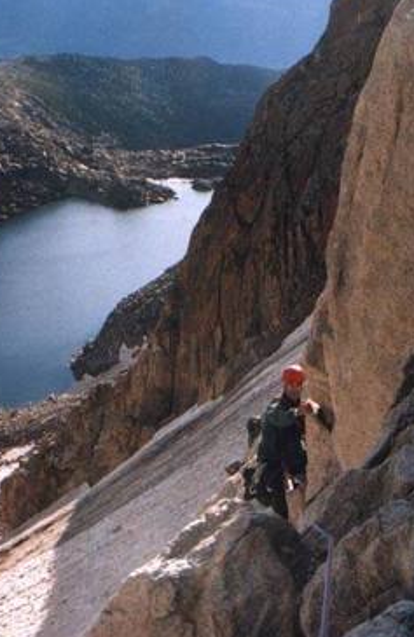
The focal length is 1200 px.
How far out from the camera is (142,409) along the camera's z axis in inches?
1183

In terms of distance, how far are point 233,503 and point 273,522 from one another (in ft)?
6.19

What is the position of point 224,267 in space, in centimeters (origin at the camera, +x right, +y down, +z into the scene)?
(44, -127, 3010)

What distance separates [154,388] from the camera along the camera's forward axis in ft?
99.3

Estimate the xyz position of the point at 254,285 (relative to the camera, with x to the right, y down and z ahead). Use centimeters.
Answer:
(114, -81, 2902)

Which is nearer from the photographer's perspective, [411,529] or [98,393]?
[411,529]

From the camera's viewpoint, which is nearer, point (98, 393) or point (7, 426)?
point (98, 393)

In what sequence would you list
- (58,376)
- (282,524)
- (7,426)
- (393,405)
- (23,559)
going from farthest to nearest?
(58,376) → (7,426) → (23,559) → (393,405) → (282,524)

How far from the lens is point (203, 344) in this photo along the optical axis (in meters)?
29.7

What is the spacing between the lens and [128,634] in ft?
32.0

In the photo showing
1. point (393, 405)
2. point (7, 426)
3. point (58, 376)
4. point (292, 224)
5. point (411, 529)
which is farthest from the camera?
point (58, 376)

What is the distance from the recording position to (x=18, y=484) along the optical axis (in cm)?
3178

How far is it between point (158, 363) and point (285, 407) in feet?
61.5

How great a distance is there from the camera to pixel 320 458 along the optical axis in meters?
13.8

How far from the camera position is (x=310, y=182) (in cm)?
2744

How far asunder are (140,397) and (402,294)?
1914 centimetres

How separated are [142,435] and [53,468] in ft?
10.1

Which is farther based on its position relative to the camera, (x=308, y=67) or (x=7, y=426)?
(x=7, y=426)

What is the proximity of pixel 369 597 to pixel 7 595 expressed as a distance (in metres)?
14.1

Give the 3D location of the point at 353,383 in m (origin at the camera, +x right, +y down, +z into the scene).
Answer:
(1.56, 0.69, 12.76)

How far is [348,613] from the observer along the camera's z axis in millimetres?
7944

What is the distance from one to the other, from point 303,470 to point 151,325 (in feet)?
132

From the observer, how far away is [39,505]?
30632mm
